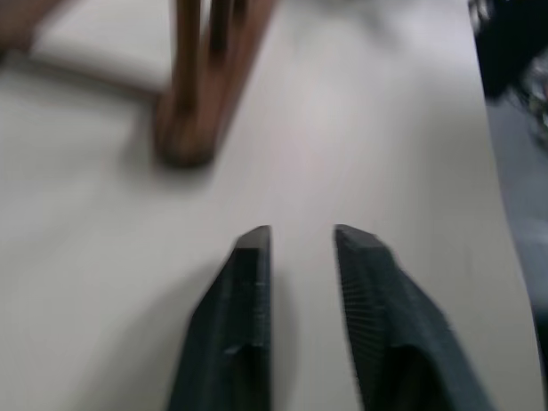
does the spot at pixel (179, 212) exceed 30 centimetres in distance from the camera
No.

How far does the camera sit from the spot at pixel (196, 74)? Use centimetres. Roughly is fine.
12 centimetres.

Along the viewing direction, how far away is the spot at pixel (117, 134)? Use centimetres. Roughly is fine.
14 centimetres.

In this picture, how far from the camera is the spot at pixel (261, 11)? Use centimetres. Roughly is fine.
20 centimetres.

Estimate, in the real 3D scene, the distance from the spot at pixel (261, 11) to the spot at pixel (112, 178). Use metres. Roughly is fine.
0.13 metres.

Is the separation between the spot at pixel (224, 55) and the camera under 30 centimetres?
Yes.

